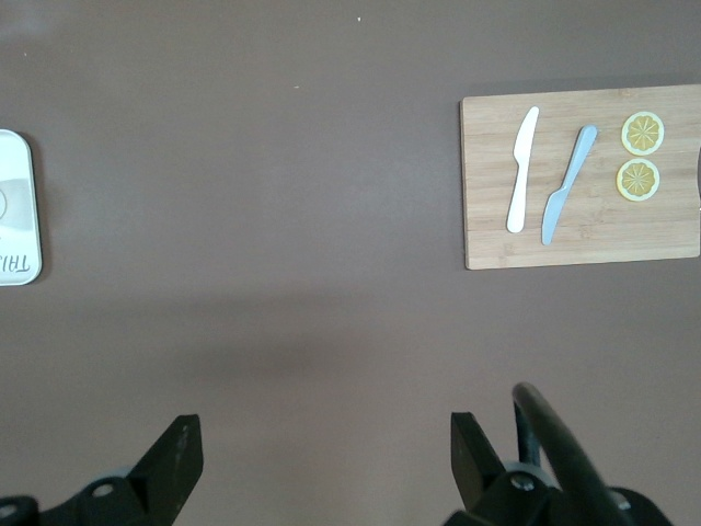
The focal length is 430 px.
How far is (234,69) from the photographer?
590 millimetres

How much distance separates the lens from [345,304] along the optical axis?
61.5 cm

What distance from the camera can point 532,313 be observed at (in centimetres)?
61.4

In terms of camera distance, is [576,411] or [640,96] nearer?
[640,96]

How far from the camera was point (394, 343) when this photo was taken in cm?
61.9

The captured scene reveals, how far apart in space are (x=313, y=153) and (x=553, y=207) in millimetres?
345

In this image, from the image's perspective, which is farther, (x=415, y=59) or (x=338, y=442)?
(x=338, y=442)

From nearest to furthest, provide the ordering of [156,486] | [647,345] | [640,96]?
[156,486] < [640,96] < [647,345]

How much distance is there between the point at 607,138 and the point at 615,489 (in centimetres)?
61.0

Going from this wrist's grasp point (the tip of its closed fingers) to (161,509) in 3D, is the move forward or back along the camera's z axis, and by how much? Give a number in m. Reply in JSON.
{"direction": "back", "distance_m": 0.045}

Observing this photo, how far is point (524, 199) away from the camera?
23.22 inches

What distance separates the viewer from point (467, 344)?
2.028ft

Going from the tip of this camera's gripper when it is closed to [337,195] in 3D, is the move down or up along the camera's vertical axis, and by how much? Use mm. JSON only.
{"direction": "up", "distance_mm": 158}

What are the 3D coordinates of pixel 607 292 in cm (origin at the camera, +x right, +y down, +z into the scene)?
(36.8, 4.0, 61.0)

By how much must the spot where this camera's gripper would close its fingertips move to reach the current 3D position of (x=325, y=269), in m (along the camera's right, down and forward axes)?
(-0.029, -0.054, 0.448)

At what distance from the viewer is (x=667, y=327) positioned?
0.613 m

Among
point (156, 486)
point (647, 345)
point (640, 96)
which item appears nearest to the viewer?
point (156, 486)

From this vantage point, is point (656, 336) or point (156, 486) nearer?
point (156, 486)

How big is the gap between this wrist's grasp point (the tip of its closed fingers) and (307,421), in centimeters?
50.1

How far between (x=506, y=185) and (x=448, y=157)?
0.090 metres

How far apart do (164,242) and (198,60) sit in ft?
0.856

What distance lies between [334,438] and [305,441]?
44 millimetres

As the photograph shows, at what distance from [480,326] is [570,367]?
5.82 inches

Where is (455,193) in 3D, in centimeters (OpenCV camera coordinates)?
(14.4, -10.1, 60.1)

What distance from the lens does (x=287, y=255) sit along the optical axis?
2.004 ft

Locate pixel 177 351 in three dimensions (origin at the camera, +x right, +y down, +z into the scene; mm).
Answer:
(-259, 128, 624)

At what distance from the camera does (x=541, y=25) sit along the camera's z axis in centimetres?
58.2
